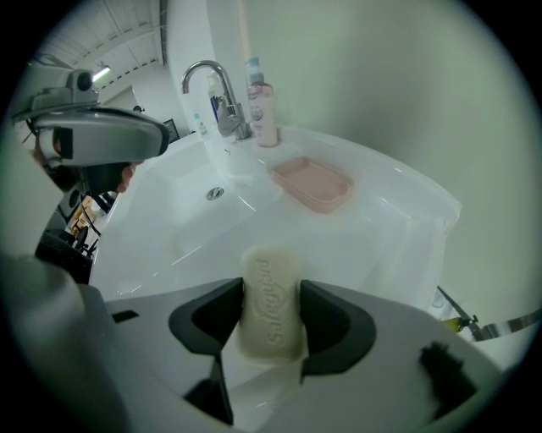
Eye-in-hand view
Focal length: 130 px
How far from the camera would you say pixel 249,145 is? 30.3 centimeters or so.
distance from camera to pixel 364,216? About 14.1 centimeters from the camera.
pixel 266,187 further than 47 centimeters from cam no
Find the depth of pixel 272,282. Close to 9.0 centimeters.
